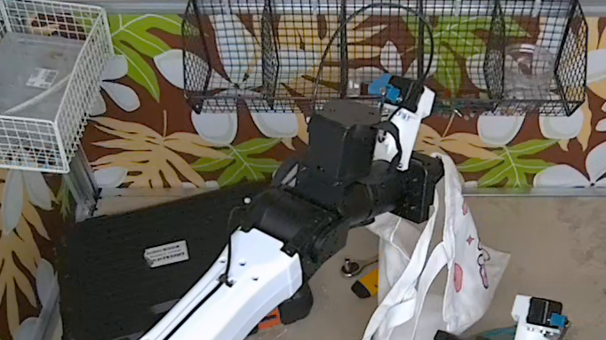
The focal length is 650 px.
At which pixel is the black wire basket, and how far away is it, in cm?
(468, 43), 99.3 cm
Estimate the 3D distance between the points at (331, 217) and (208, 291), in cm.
13.2
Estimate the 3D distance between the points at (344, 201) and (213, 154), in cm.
63.7
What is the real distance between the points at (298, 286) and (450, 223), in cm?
26.7
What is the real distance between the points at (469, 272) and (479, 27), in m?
0.381
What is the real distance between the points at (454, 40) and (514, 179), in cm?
36.2
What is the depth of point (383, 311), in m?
0.816
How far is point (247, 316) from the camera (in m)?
0.534
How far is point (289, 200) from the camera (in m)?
0.601
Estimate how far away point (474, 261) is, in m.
0.871
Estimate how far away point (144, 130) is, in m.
1.163
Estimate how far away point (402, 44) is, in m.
1.011
